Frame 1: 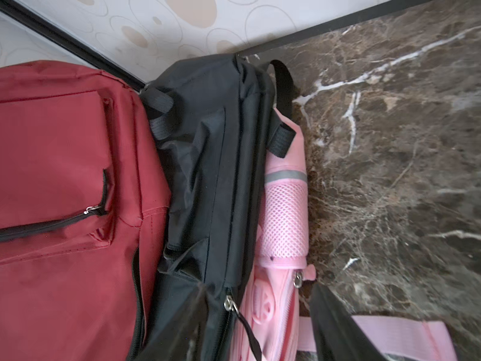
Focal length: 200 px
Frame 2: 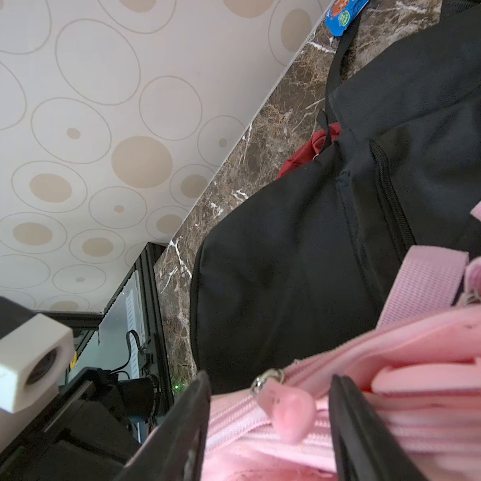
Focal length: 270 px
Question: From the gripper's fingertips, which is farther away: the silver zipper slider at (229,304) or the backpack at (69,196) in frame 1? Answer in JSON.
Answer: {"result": "backpack"}

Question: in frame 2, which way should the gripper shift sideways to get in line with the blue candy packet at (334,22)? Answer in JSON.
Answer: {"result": "right"}

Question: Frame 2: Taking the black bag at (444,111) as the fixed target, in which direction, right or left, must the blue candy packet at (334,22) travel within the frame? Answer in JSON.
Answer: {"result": "right"}

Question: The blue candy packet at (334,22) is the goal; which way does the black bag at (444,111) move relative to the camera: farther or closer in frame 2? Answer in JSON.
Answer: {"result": "farther"}

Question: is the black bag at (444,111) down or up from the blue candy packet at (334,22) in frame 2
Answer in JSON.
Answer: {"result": "down"}

